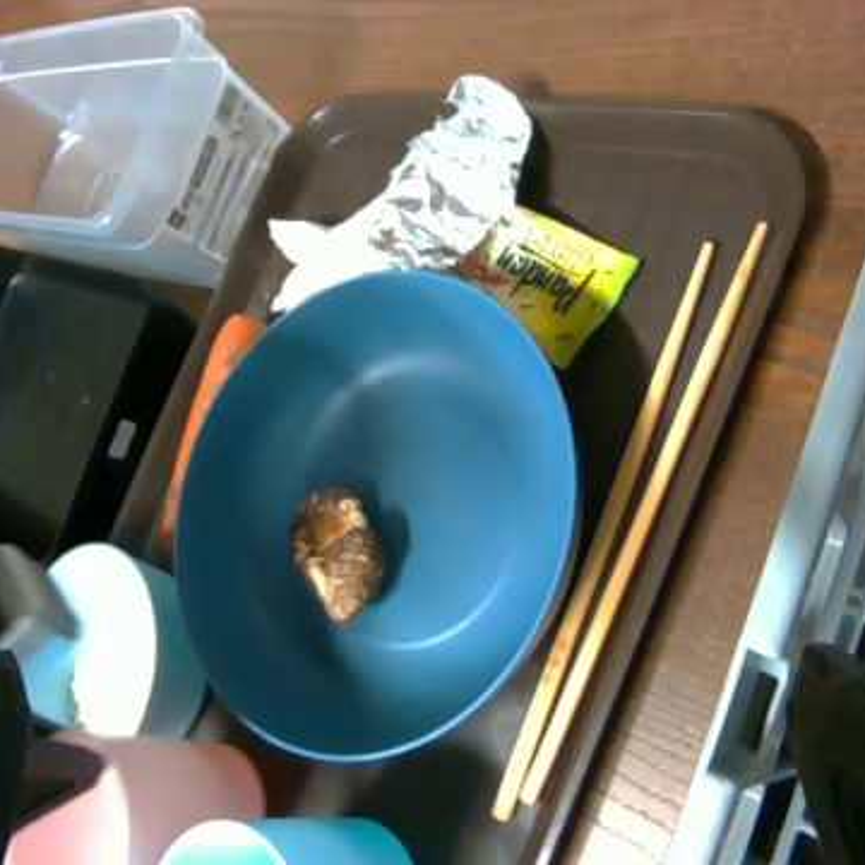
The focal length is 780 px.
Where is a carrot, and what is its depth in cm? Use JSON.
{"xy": [215, 373], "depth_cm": 42.1}
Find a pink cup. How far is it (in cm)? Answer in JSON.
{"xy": [171, 784], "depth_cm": 31.2}
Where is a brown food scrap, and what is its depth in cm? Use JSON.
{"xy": [337, 551], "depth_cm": 34.3}
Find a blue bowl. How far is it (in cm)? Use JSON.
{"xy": [390, 397], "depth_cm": 37.8}
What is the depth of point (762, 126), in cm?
31.0
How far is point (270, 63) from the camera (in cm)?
52.5
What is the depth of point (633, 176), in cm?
34.4
